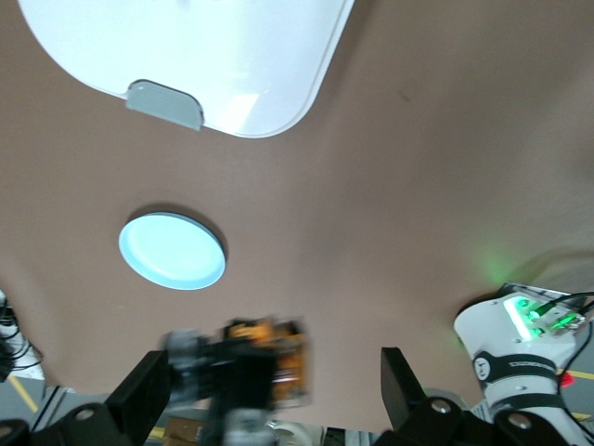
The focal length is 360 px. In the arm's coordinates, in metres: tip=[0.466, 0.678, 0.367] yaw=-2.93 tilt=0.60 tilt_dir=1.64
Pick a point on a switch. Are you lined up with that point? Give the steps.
Switch: pixel (293, 362)
Where the gripper would land, going straight down: (314, 81)
Error right in the picture ≈ 0.007 m (measured in the arm's xy plane; from this camera angle, the point appears left of the landing spot)
Error up in the picture ≈ -0.029 m
Picture right, in the arm's axes = (cos(yaw), sin(yaw)) = (cos(-2.93), sin(-2.93)) = (-0.978, -0.210)
Picture up, in the arm's axes = (-sin(yaw), cos(yaw)) = (0.210, -0.978)
Move = error right × picture right + error up × picture up = 0.007 × (-0.978, -0.210) + (-0.029) × (0.210, -0.978) = (-0.013, 0.027) m
New position = tip + move = (0.466, 0.678) + (-0.013, 0.027) = (0.453, 0.705) m
Length of the move = √((-0.013)² + 0.027²) = 0.030 m
Lined up (within 0.02 m)? 0.030 ≥ 0.02, so no
